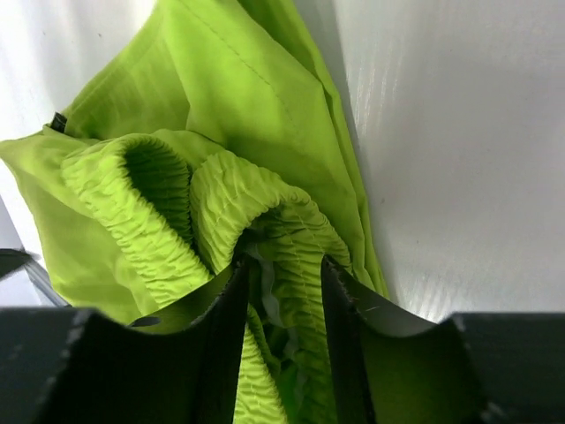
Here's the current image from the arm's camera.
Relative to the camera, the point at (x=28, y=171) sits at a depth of 18 cm.
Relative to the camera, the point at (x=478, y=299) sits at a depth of 14 cm.
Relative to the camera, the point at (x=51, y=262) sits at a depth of 22 cm.
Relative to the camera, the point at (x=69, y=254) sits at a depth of 21 cm.
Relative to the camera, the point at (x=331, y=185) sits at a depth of 15 cm.
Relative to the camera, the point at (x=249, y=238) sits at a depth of 16 cm.
